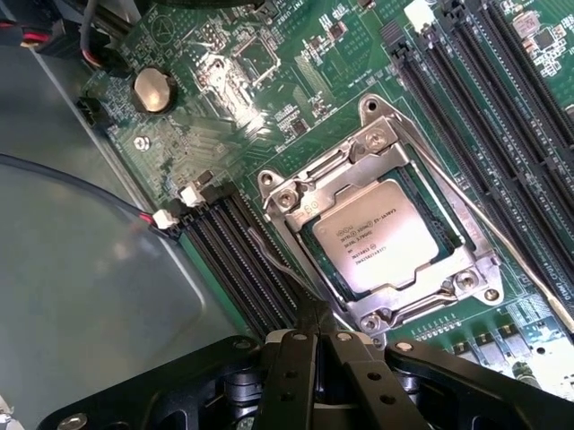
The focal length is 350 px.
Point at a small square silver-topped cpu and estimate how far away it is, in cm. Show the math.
Location: (375, 237)
Edge pixels: (350, 198), (404, 283)
Size in pixels = sqrt((404 - 350)**2 + (283 - 198)**2) = 101 px
Physical size ~ 4.4 cm
Depth = focal length * physical size / size in pixels = 350 * 4.4 / 101 = 15.2 cm
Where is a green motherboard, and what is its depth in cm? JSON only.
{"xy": [303, 58], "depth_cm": 14.9}
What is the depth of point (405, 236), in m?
0.147
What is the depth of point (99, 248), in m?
0.152
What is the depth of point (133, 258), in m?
0.164
